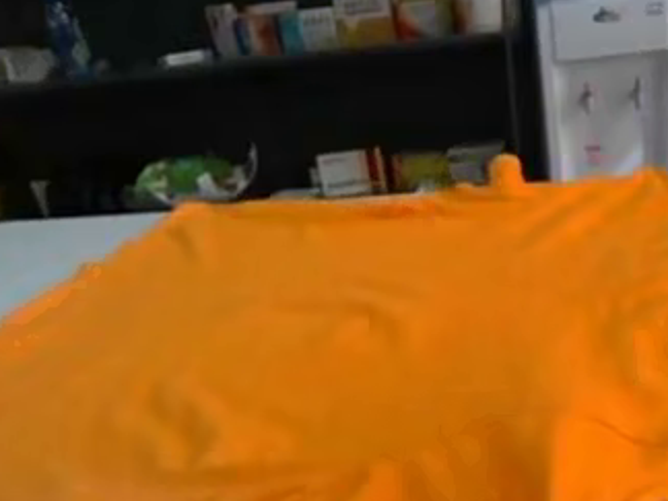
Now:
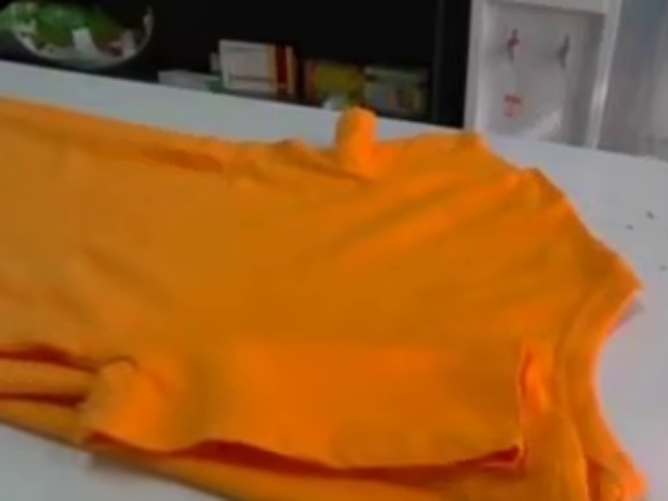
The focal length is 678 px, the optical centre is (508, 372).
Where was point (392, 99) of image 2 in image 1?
[479, 173]
